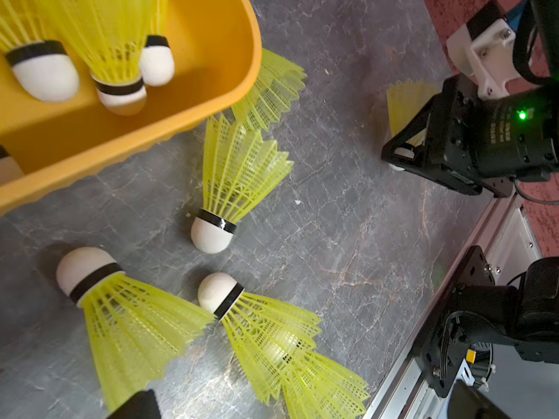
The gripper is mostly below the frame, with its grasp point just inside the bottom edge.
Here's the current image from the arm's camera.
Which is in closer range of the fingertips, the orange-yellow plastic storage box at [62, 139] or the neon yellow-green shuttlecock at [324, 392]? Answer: The neon yellow-green shuttlecock
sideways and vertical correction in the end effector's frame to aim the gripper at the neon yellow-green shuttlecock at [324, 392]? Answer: 0.014 m right; 0.099 m down
